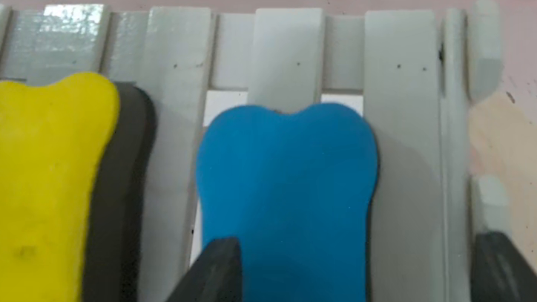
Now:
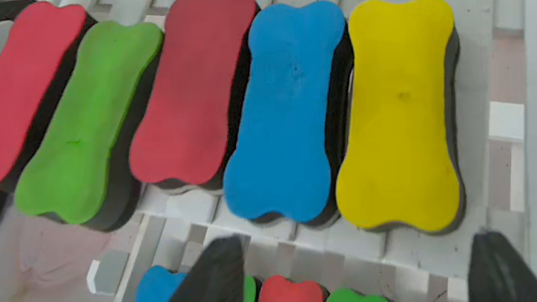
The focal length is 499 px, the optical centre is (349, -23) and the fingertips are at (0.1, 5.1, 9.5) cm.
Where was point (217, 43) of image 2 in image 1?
out of view
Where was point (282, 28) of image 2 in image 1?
out of view
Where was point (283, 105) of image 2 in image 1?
out of view
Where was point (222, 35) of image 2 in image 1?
out of view
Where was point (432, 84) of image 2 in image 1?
[71, 229]
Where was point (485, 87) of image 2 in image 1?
[189, 187]
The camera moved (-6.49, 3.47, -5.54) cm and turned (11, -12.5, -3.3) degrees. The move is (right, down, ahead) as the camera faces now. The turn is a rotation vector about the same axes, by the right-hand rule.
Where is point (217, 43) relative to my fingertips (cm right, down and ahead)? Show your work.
In image 1: out of view, so can't triangulate
Depth ≈ 18.9 cm
Right of the camera ≈ -5.0 cm
Down from the camera ≈ 2.3 cm
Offset = (right, down, depth) - fingertips = (-5.0, 2.3, 18.9) - (0.1, 5.1, 9.5) = (-5.1, -2.8, 9.4) cm
Is that point where the fingertips would close? no
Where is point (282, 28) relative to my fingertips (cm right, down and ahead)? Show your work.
In image 1: out of view, so can't triangulate
Depth ≈ 18.5 cm
Right of the camera = (x - centre x) × depth / focal length = (282 - 349) × 18.5 / 499 = -2.5 cm
Down from the camera = (y - centre y) × depth / focal length = (28 - (-23)) × 18.5 / 499 = 1.9 cm
Offset = (right, down, depth) - fingertips = (-2.5, 1.9, 18.5) - (0.1, 5.1, 9.5) = (-2.6, -3.2, 9.0) cm
Is that point where the fingertips would close? no
